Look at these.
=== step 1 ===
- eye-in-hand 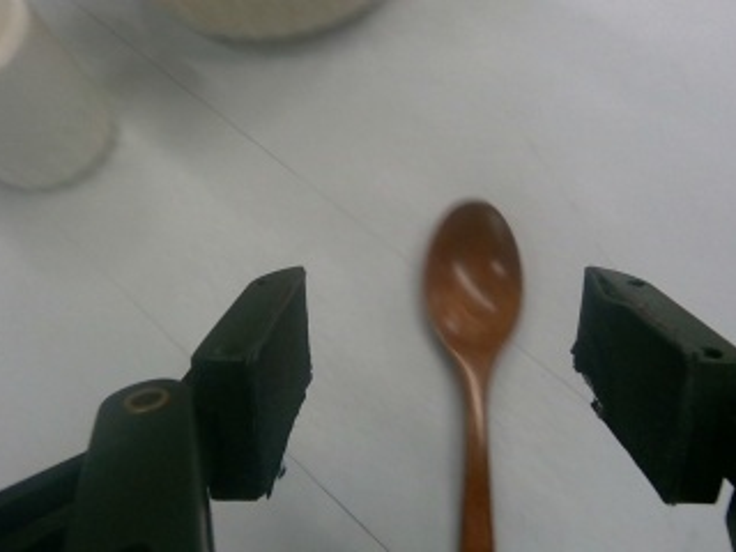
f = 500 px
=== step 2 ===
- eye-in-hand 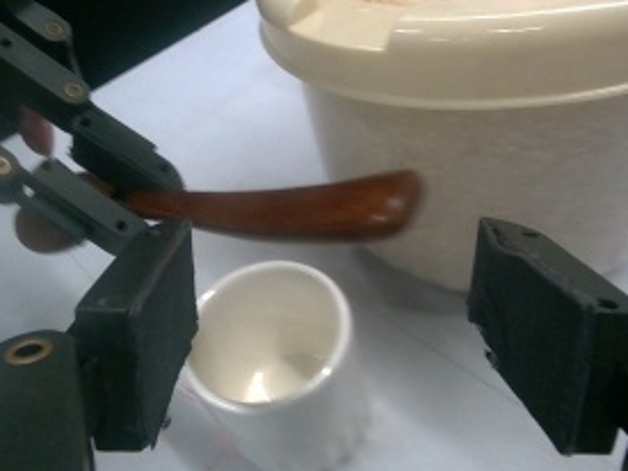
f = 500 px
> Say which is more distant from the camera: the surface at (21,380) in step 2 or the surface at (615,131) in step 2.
the surface at (615,131) in step 2
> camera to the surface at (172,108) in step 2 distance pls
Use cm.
roughly 44.5 cm
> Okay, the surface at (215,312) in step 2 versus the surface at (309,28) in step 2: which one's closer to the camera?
the surface at (309,28) in step 2
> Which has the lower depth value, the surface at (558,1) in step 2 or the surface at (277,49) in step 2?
the surface at (558,1) in step 2
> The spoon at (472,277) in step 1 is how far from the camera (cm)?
roughly 20.6 cm
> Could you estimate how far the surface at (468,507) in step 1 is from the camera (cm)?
roughly 18.5 cm
